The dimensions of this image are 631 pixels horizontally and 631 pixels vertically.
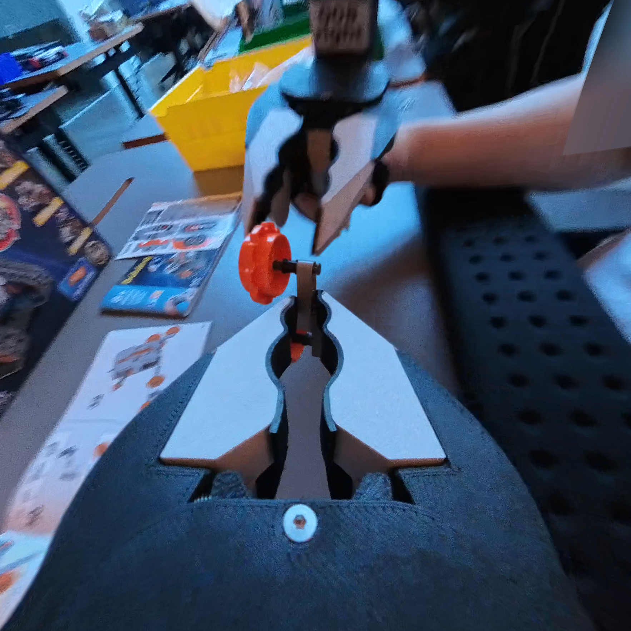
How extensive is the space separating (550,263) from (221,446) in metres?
0.265

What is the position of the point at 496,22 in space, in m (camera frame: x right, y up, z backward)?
(0.434, 0.707, -0.726)

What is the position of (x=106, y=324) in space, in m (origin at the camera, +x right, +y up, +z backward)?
(-0.238, -0.011, -0.319)

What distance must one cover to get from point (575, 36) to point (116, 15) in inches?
118.86

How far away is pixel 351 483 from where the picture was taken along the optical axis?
18.1 cm

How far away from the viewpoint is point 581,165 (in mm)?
266

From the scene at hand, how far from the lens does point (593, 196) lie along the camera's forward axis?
410 mm

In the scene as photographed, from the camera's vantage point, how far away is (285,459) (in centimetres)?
19.8

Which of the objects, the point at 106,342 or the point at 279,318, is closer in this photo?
the point at 279,318

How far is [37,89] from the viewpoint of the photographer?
68.40 inches

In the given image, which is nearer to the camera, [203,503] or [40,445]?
[203,503]

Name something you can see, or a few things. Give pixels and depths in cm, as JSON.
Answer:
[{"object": "big printed box", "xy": [14, 258], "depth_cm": 28.7}, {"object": "orange wheel", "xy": [262, 262], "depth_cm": 13.2}, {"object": "yellow bin", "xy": [207, 129], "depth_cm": 44.8}, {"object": "small grey beam", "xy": [305, 277], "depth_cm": 13.8}]

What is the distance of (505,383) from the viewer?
0.176 metres

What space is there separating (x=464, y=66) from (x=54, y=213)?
1008 mm

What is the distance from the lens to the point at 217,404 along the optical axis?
0.249ft

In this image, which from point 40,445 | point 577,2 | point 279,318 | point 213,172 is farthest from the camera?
point 577,2

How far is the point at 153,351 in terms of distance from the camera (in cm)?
27.9
